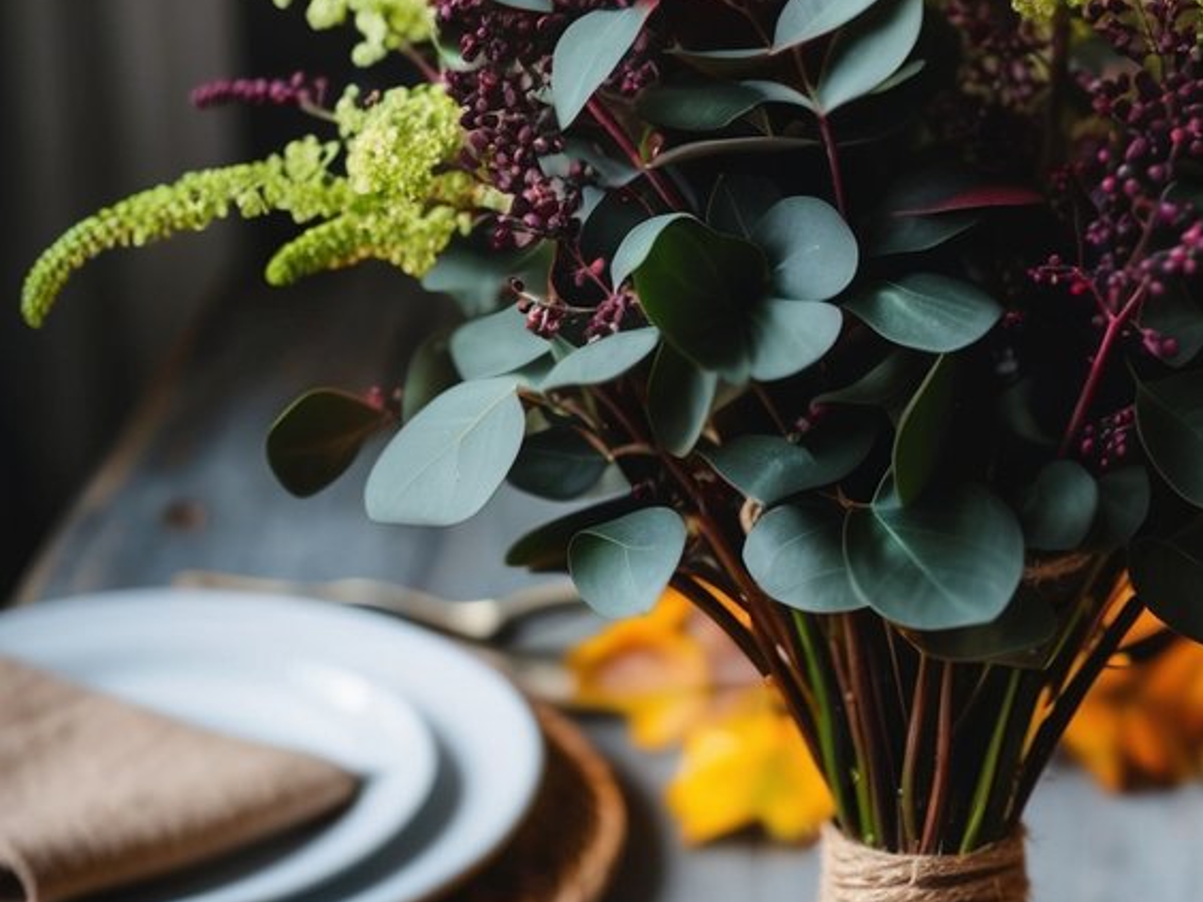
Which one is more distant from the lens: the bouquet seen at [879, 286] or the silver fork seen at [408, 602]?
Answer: The silver fork.
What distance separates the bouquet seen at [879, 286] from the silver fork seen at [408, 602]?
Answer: Around 493mm.
